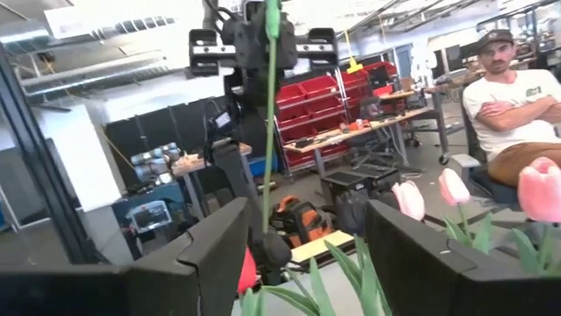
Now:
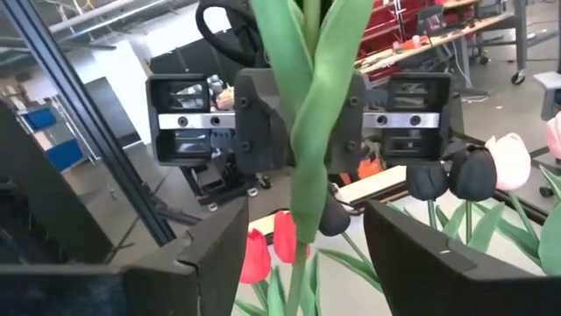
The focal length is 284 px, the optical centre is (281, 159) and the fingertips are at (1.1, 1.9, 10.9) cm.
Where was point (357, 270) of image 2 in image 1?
[298, 304]
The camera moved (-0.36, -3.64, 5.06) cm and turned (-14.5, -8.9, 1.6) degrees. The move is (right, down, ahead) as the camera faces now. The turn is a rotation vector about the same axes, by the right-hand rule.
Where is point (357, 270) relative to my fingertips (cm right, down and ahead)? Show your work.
Match in image 1: (298, 304)
Lens distortion: small
With the camera's turn undone = (298, 304) rotated by (14.5, 8.9, -1.6) degrees = (343, 223)
Shift in y = 223 − 270 = -47 px
Pixels from centre = 223 − 159 = 64 px
Depth = (focal length × move down − pixels from centre × move ahead) ÷ shift = (284 × (-3.64) − 64 × 5.06) ÷ (-47) = (-1033.76 − 323.84) ÷ (-47) = -1357.6 ÷ (-47) = 28.9 cm
Right of the camera = (x − centre x) × depth ÷ focal length = (357 − 281) × 28.9 ÷ 284 = 7.7 cm
Down from the camera = (y − centre y) × depth ÷ focal length = (270 − 159) × 28.9 ÷ 284 = 11.3 cm
Offset = (right, down, depth) − fingertips = (7.7, 11.3, 28.9) − (1.1, 1.9, 10.9) = (6.6, 9.4, 18.0) cm
Between the fingers? no
